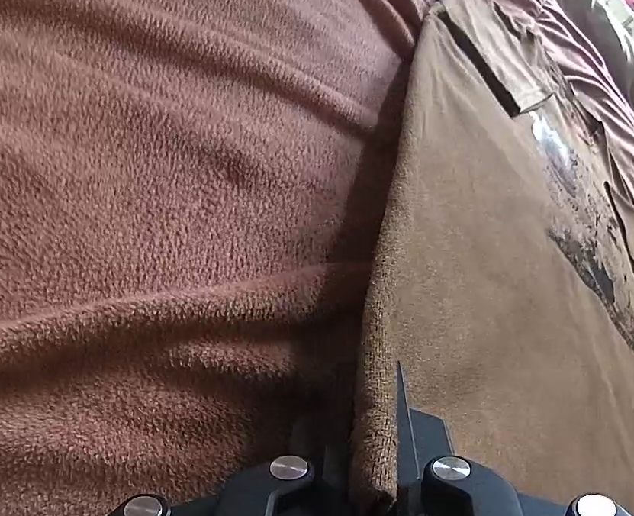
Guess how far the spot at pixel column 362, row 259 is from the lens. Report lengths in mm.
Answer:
178 millimeters
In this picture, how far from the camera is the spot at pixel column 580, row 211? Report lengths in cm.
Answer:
38.0 centimeters
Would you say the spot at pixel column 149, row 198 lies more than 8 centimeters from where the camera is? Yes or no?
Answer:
yes
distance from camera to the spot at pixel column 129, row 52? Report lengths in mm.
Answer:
146 millimeters
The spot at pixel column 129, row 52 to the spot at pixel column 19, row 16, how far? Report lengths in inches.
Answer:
1.7 inches
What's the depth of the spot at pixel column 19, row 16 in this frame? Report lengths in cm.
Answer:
11.8 centimeters
